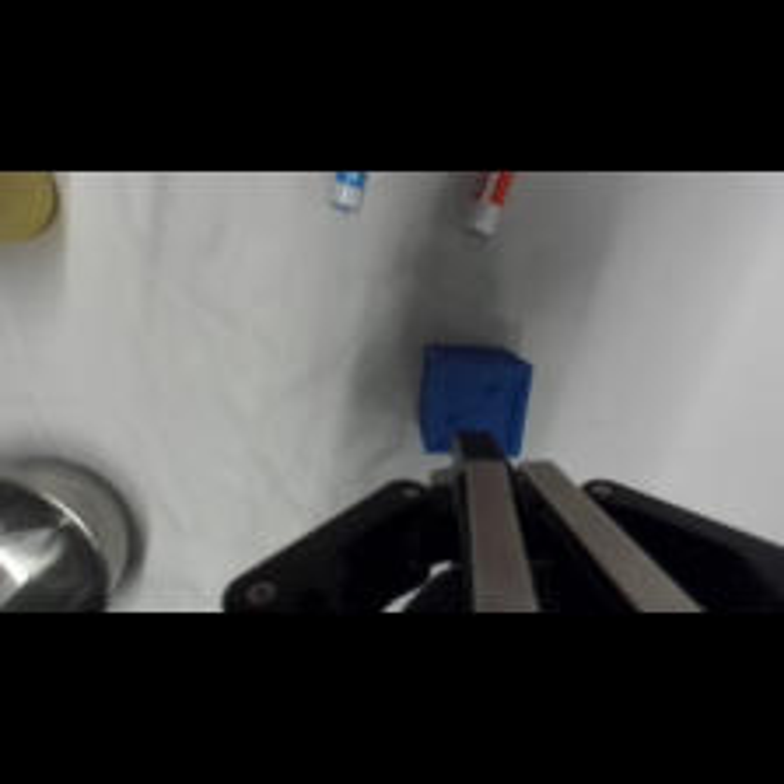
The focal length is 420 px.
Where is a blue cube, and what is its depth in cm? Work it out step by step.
Location: (474, 393)
Edges: (422, 398), (527, 404)
Apparent size = sqrt((527 - 422)^2 + (404 - 398)^2) = 105 px
True size: about 5.9 cm
Depth = focal length * true size / apparent size = 420 * 5.9 / 105 = 23.6 cm
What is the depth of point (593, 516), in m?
0.093
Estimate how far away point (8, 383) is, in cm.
27.4
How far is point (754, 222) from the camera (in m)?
0.261
